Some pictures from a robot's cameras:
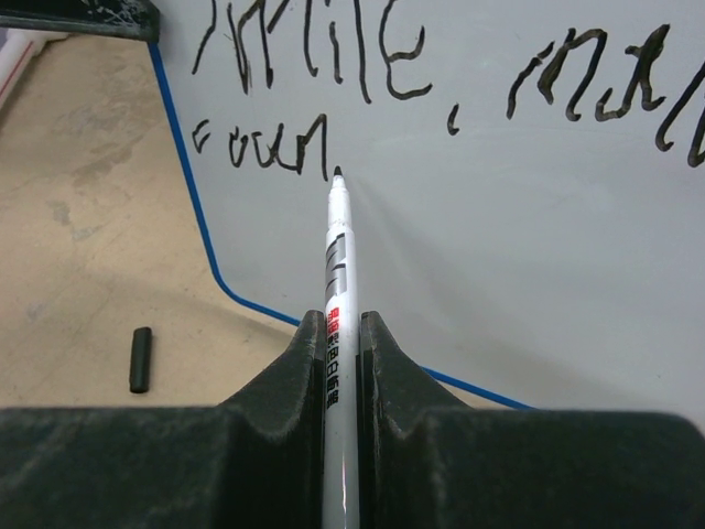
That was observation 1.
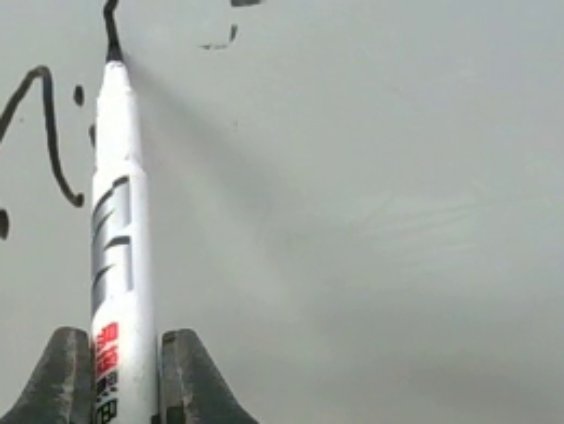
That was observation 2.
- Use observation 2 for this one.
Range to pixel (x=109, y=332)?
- Measured from the camera, pixel (x=109, y=332) is 0.138 m away.
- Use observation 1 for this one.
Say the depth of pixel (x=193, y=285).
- From the lens, pixel (x=193, y=285) is about 0.334 m away.
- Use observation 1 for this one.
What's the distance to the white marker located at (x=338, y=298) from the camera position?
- The distance from the camera to the white marker located at (x=338, y=298) comes out to 0.143 m.
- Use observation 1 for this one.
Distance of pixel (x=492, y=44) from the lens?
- From where the picture was taken, pixel (x=492, y=44) is about 0.143 m away.
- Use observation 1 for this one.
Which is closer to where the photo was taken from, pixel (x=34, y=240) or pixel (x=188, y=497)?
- The nearer to the camera, of pixel (x=34, y=240) and pixel (x=188, y=497), is pixel (x=188, y=497).
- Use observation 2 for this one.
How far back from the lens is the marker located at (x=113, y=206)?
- In camera coordinates, the marker located at (x=113, y=206) has a depth of 0.155 m.
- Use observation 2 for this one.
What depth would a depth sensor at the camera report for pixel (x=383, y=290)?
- Pixel (x=383, y=290) is at a depth of 0.203 m.
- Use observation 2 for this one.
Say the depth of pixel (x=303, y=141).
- From where the picture was taken, pixel (x=303, y=141) is about 0.188 m away.
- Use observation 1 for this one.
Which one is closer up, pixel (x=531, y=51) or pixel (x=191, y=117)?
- Of pixel (x=531, y=51) and pixel (x=191, y=117), nearest the camera position is pixel (x=531, y=51).
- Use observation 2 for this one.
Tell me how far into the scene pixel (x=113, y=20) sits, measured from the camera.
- Measured from the camera, pixel (x=113, y=20) is 0.183 m away.
